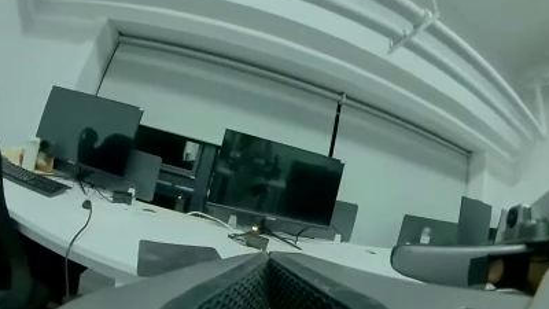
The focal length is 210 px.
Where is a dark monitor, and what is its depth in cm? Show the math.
Location: (280, 179)
Opposite edges: (213, 167), (337, 195)
Apparent size = sqrt((337 - 213)^2 + (195 - 167)^2) = 127 px
True size: about 60.7 cm
Depth = focal length * true size / apparent size = 210 * 60.7 / 127 = 100.4 cm
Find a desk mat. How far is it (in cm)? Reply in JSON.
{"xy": [180, 256], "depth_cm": 56.0}
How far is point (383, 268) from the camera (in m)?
0.800
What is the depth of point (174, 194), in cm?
130.5
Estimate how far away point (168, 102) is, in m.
1.252
